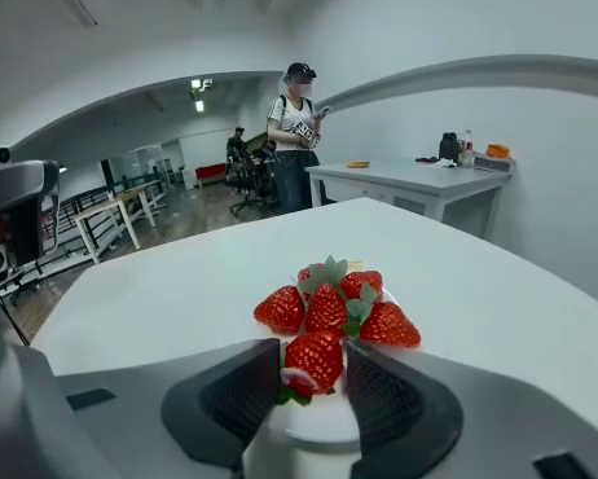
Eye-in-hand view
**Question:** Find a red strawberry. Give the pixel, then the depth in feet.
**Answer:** column 312, row 364, 0.3 feet

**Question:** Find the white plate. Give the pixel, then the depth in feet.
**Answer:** column 320, row 422, 0.3 feet

